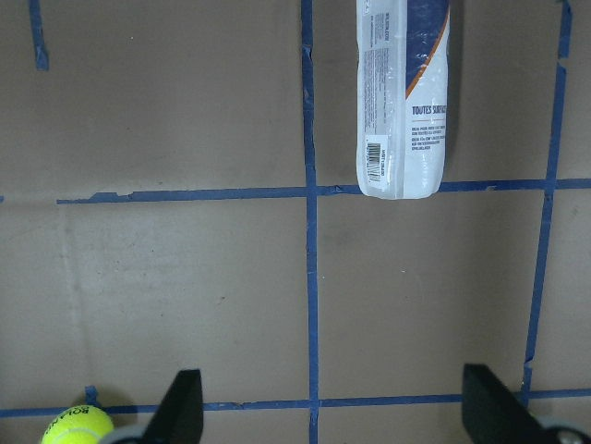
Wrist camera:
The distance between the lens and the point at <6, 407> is 18.6 in.
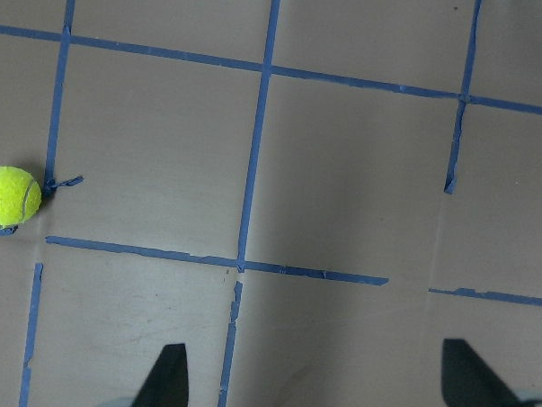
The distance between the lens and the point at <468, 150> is 20.1 in.
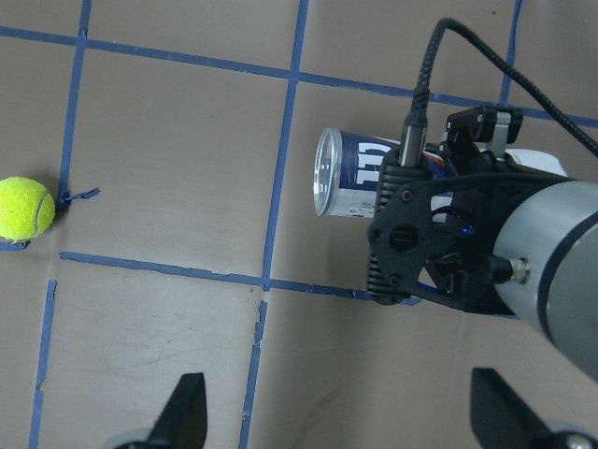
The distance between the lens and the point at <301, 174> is 19.6 in.
